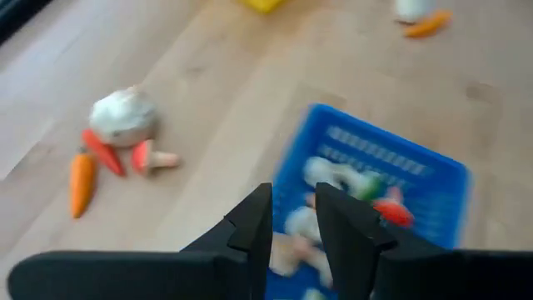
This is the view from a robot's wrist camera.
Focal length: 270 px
<question>If this image were projected onto a see-through screen, is the toy mushroom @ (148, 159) on the left or right for viewers behind the screen?</question>
<answer>Right</answer>
<question>If the gripper's shell got scuffed by the toy mushroom, which side, left or right in the camera's view, would the scuff least likely be on?</question>
<answer>Right</answer>
